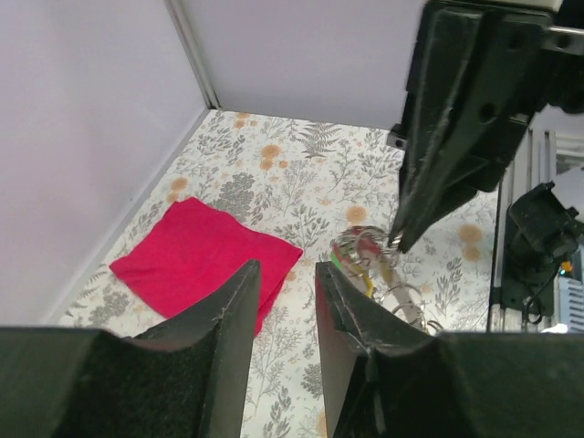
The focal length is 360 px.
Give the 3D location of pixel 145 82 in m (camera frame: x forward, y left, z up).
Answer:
(0.764, 0.323, 0.307)

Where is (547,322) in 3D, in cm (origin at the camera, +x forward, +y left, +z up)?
(51.7, -37.4, -14.6)

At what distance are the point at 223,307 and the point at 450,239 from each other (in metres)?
0.605

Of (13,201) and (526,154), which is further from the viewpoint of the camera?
(526,154)

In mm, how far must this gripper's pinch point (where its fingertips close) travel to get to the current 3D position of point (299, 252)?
494

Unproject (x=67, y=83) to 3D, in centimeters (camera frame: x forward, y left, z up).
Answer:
(60.4, 39.1, 24.2)

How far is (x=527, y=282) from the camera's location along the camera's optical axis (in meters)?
0.542

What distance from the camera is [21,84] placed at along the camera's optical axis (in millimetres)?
539

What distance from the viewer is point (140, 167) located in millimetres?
804

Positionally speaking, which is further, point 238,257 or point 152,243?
point 152,243

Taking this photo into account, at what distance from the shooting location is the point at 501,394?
0.099ft

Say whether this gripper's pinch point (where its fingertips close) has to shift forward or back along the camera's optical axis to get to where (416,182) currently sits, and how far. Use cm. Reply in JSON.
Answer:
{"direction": "forward", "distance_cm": 3.5}

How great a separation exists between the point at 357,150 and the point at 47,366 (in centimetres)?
78.6

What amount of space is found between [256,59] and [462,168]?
2.449ft

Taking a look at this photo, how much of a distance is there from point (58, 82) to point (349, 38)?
1.773 ft

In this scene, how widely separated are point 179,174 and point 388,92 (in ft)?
1.668

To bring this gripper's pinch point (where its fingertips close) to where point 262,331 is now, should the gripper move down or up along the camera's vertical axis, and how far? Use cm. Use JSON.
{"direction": "down", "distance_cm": 15.7}

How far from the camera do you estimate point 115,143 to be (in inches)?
28.56

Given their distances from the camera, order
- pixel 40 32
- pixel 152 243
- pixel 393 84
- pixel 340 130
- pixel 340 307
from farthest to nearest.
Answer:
pixel 340 130, pixel 393 84, pixel 152 243, pixel 40 32, pixel 340 307

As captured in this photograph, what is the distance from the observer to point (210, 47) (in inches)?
33.44

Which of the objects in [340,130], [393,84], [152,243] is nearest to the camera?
[152,243]

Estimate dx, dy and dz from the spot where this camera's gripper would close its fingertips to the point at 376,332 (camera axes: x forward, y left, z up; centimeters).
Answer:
(-7.5, -2.1, -0.4)

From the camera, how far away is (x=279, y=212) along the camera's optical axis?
71.3 centimetres

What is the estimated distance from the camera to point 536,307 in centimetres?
52.4

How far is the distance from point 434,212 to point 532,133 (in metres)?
0.694

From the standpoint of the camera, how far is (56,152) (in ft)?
2.009
